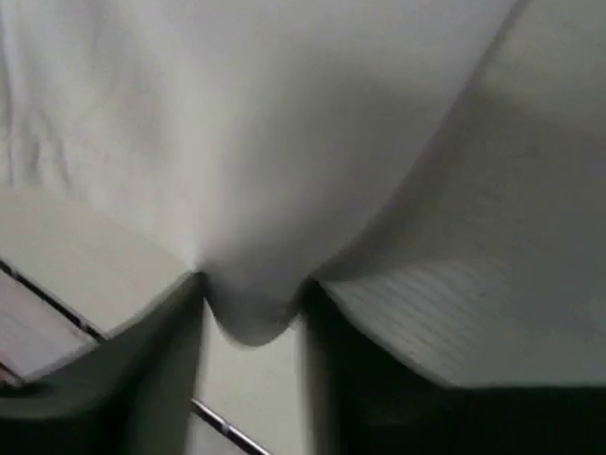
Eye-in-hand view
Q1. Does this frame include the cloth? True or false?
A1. True

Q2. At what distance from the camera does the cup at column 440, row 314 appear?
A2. No cup in this image

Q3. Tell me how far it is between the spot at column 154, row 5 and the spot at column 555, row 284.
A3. Roughly 95mm

